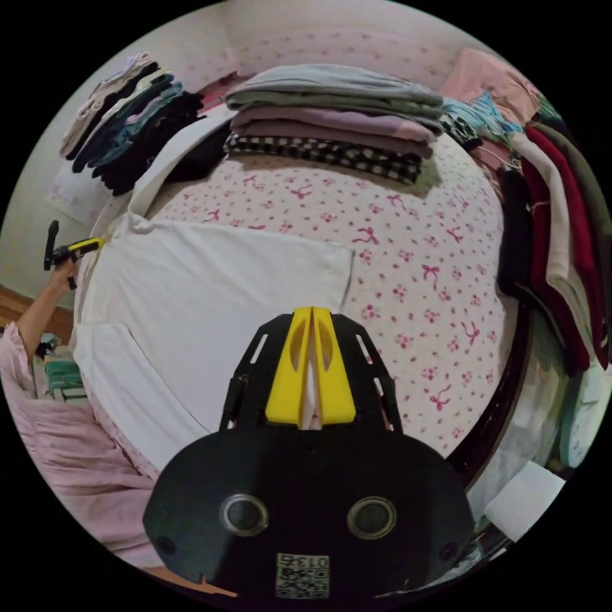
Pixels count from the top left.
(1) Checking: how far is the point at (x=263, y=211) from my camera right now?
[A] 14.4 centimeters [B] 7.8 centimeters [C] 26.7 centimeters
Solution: [C]
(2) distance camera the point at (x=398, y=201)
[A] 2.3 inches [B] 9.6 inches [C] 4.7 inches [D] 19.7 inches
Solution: [B]
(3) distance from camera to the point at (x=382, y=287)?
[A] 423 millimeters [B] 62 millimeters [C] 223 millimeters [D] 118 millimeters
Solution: [C]
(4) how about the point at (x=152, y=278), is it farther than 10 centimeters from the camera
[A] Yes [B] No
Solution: [A]
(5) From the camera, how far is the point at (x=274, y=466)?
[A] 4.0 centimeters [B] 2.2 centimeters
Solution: [A]
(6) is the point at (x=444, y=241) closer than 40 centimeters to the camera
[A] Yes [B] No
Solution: [A]
